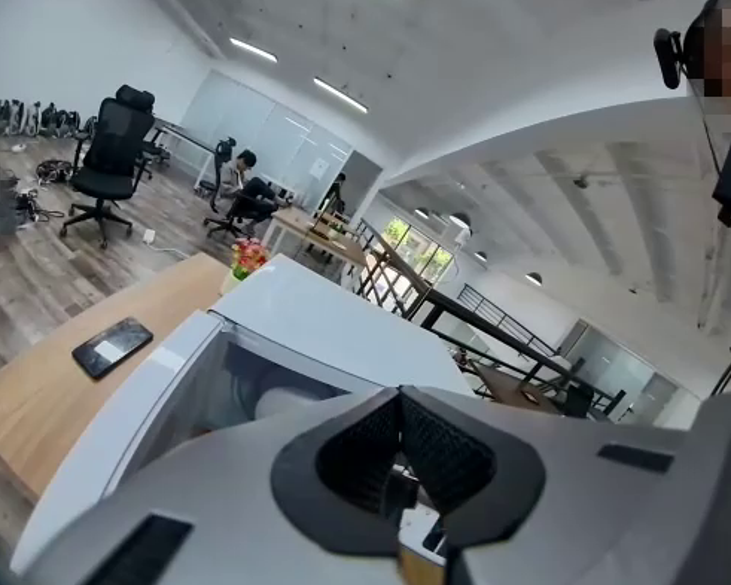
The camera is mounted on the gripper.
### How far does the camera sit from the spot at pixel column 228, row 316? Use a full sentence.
The image puts the spot at pixel column 228, row 316 at a depth of 0.234 meters.

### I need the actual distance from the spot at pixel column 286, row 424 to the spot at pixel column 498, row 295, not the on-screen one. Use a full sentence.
The distance separating the spot at pixel column 286, row 424 and the spot at pixel column 498, row 295 is roughly 6.758 meters.

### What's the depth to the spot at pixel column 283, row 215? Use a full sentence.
In this image, the depth of the spot at pixel column 283, row 215 is roughly 1.996 meters.

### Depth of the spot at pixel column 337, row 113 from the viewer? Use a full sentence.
In this image, the depth of the spot at pixel column 337, row 113 is roughly 4.090 meters.

